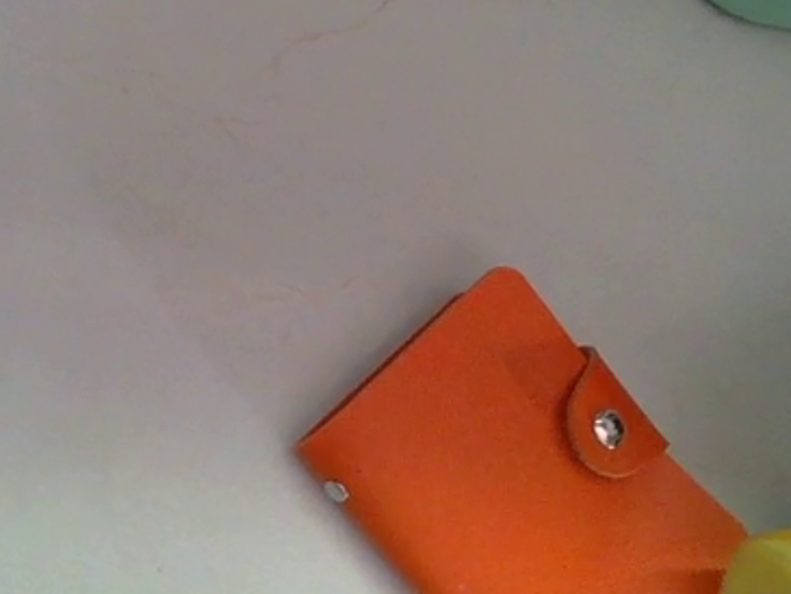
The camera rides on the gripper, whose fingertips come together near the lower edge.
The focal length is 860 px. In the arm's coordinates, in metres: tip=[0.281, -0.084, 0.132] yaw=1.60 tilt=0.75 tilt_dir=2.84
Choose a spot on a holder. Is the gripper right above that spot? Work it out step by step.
Holder: pixel (525, 501)
Where the gripper would land: (150, 538)
Offset right in the picture ~ 0.090 m
Offset up in the picture ~ 0.007 m
Picture right, in the arm's axes = (cos(yaw), sin(yaw)) = (cos(1.60), sin(1.60)) = (-0.029, 1.000)
Picture up, in the arm's axes = (-sin(yaw), cos(yaw)) = (-1.000, -0.029)
Move = offset right * picture right + offset up * picture up = 0.090 * (-0.029, 1.000) + 0.007 * (-1.000, -0.029) = (-0.010, 0.090) m
Target = tip + move = (0.281, -0.084) + (-0.010, 0.090) = (0.271, 0.006) m
Length of the move = sqrt((-0.010)**2 + 0.090**2) = 0.091 m
Lined up (within 0.02 m)? 0.091 >= 0.02, so no
